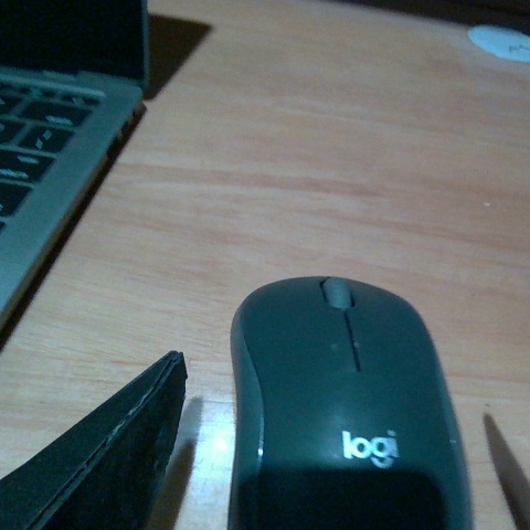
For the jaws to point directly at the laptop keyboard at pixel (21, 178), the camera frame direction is up.
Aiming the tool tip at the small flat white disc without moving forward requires 14.8 cm right and 5.2 cm up.
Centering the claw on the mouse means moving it 0.3 cm left and 0.4 cm down.
